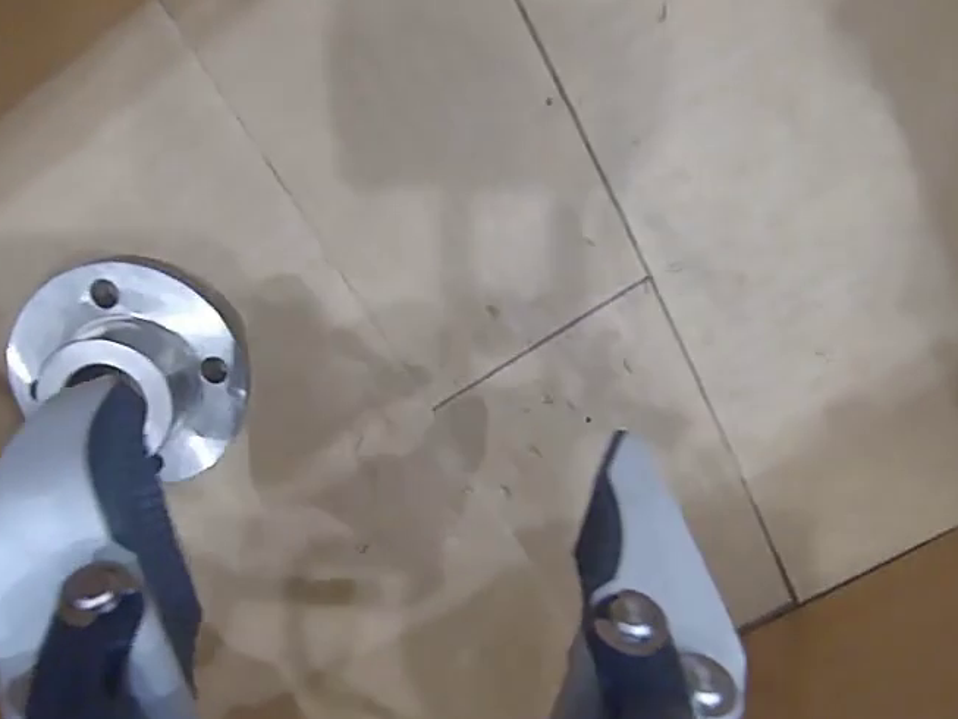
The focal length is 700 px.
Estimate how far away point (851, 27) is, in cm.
14.5
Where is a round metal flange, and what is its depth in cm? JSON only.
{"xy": [137, 319], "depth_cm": 16.1}
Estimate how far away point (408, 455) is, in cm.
18.3
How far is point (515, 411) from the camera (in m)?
0.179
